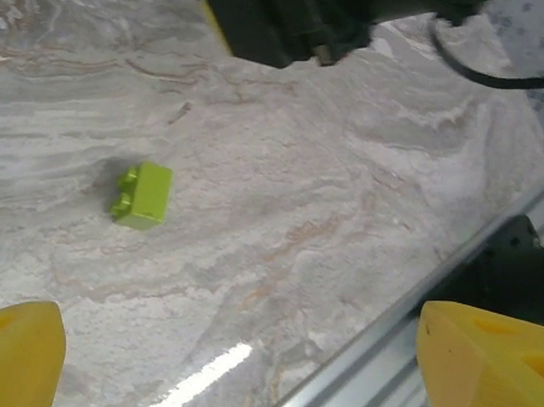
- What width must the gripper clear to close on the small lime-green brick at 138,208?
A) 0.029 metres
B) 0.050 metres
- A)
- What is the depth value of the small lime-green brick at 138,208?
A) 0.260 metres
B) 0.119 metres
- A)
